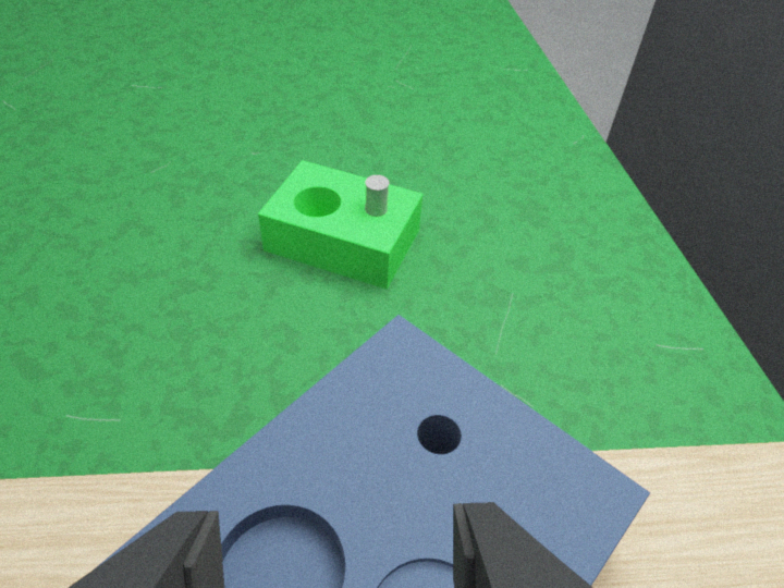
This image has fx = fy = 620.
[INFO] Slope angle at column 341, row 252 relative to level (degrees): 90
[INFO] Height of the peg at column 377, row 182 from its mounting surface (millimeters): 20
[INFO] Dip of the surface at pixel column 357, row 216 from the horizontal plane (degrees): 0
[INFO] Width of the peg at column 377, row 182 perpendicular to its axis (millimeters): 14
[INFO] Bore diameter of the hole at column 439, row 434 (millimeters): 18
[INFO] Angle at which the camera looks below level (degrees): 48
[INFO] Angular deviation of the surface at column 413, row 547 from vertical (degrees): 90
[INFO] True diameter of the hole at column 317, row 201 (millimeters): 29
